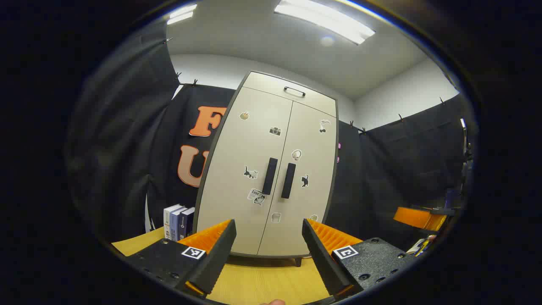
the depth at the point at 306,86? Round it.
66 centimeters
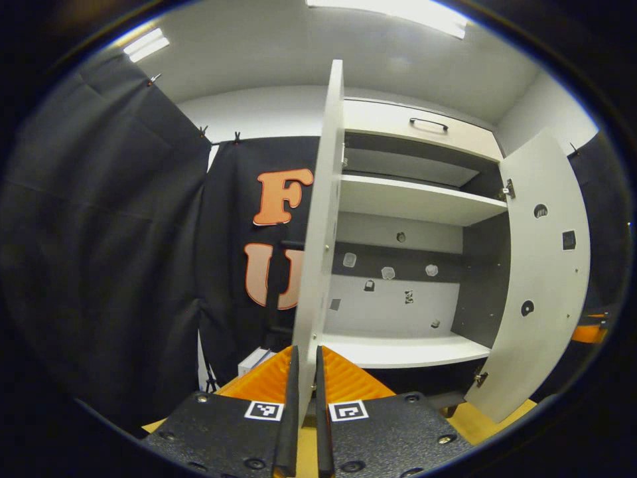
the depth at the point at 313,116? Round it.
126 centimeters
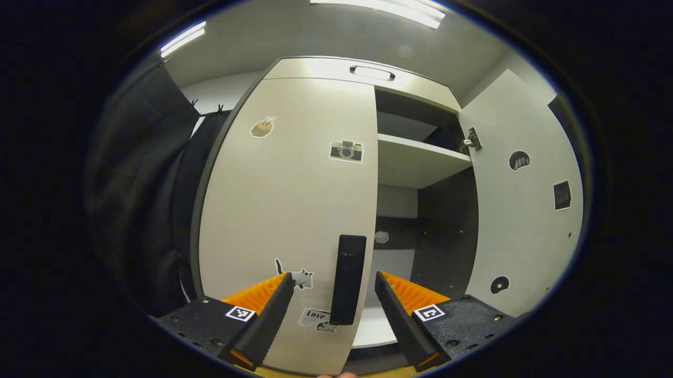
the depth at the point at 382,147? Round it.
28 centimeters
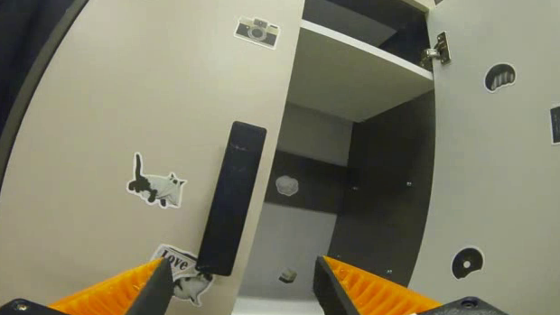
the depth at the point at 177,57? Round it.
26 centimeters
